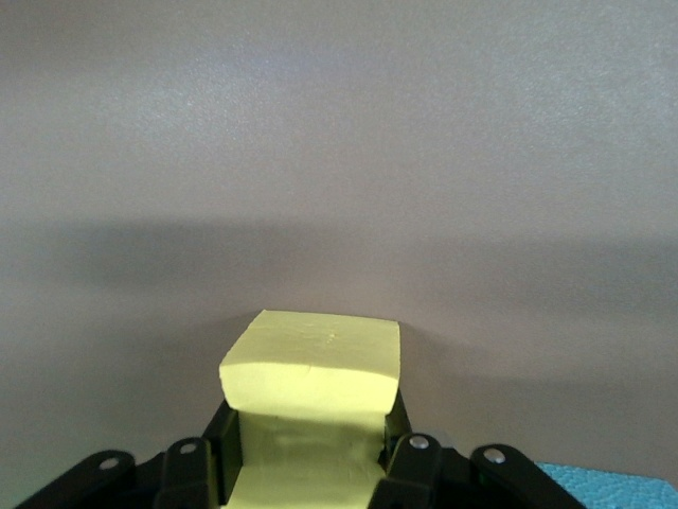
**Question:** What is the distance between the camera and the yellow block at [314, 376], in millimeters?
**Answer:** Approximately 130 millimeters.

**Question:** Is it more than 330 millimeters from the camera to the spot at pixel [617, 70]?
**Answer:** No.

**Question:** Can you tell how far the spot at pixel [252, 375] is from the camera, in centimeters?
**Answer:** Approximately 13.2 centimeters.

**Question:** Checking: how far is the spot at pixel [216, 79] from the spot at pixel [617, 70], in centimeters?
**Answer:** It comes to 16.0 centimeters.

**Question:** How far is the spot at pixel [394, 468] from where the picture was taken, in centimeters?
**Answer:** The depth is 10.2 centimeters.

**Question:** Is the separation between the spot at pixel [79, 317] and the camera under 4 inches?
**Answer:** No.

